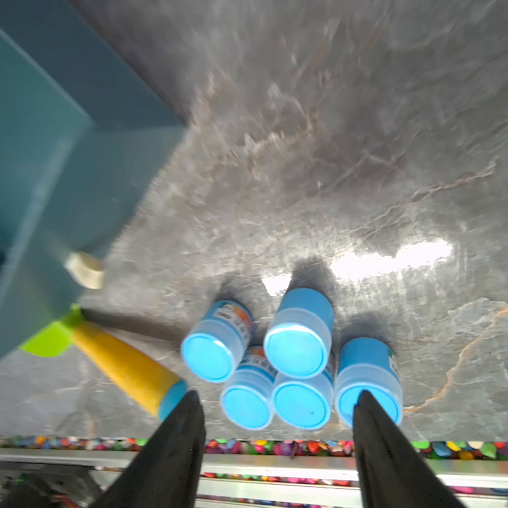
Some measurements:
- left or right of the jaws: the light blue paint can @ (367, 362)
- Right
- Say the depth of the light blue paint can @ (367, 362). Answer in mm.
- 149mm
